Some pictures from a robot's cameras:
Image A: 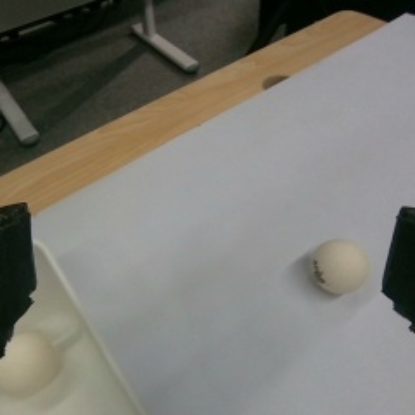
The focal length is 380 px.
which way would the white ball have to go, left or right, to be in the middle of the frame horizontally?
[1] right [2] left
[2]
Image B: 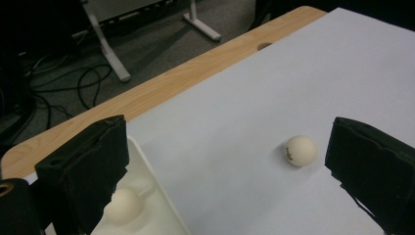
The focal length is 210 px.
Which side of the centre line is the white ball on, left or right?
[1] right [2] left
[1]
